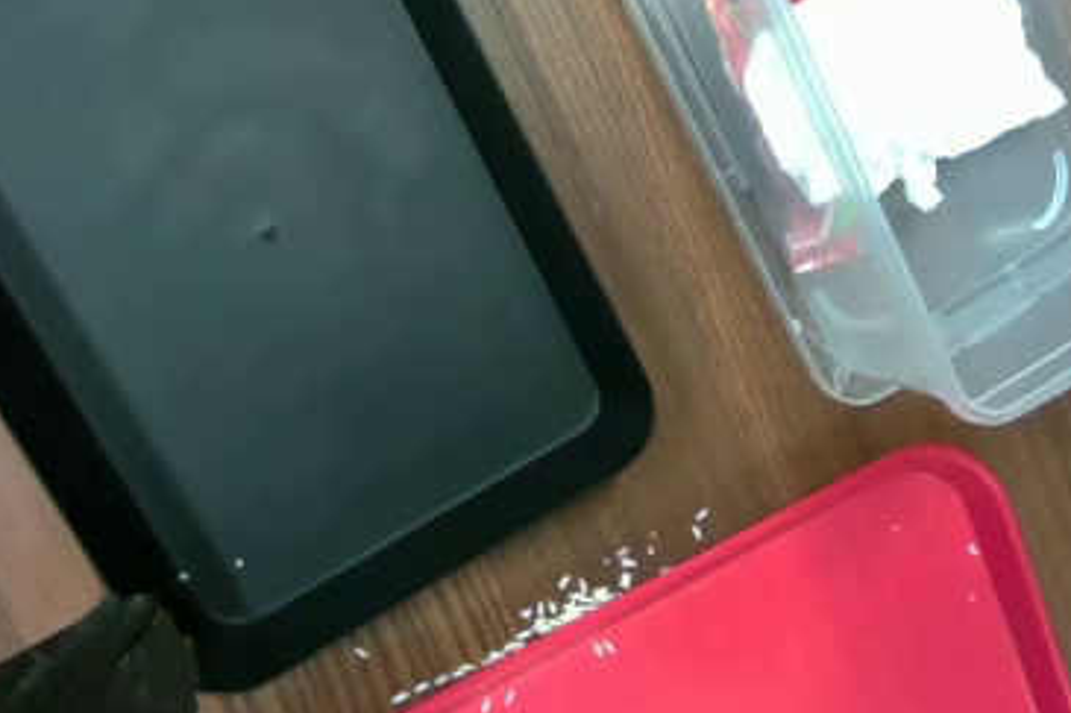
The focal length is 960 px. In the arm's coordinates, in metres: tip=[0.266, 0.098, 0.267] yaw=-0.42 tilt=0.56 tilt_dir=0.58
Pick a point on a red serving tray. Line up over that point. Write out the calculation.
Red serving tray: pixel (825, 693)
Spot straight below the gripper: (405, 401)
Error right in the image ≈ 0.181 m
Error up in the image ≈ -0.133 m
Image right, in the arm's axes = (cos(yaw), sin(yaw)) = (cos(-0.42), sin(-0.42)) = (0.913, -0.408)
Image up, in the arm's axes = (-sin(yaw), cos(yaw)) = (0.408, 0.913)
Move = error right * image right + error up * image up = 0.181 * (0.913, -0.408) + (-0.133) * (0.408, 0.913) = (0.111, -0.195) m
New position = tip + move = (0.266, 0.098) + (0.111, -0.195) = (0.377, -0.097) m
Length of the move = sqrt(0.111^2 + (-0.195)^2) = 0.224 m
Lined up already (within 0.02 m)? 0.224 >= 0.02, so no
